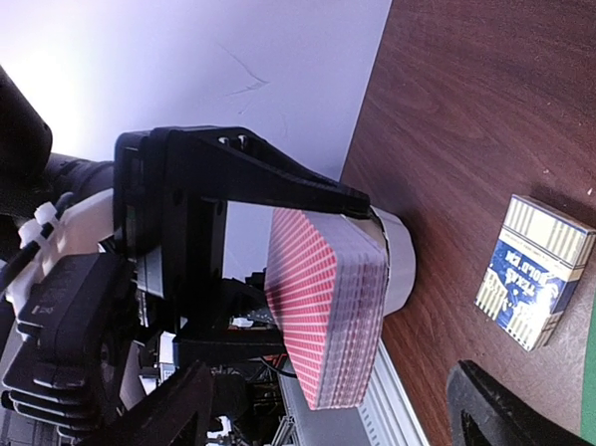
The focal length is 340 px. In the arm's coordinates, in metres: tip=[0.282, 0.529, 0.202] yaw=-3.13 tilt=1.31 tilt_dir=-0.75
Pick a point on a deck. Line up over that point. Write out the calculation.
Deck: pixel (328, 306)
Where the gripper would land: (329, 385)
Gap right in the image ≈ 0.007 m
Gap up in the image ≈ 0.025 m
Image right, in the arm's axes = (cos(yaw), sin(yaw)) = (cos(-3.13), sin(-3.13)) = (-1.000, -0.012)
Image up, in the arm's axes = (-sin(yaw), cos(yaw)) = (0.012, -1.000)
Move = gap right · image right + gap up · image up = 0.007 · (-1.000, -0.012) + 0.025 · (0.012, -1.000) = (-0.007, -0.025) m
Target = tip + move = (0.282, 0.529) + (-0.007, -0.025) = (0.275, 0.504) m
Length of the move = √((-0.007)² + (-0.025)²) = 0.026 m
Lined up to begin with (within 0.02 m)? 0.026 ≥ 0.02, so no
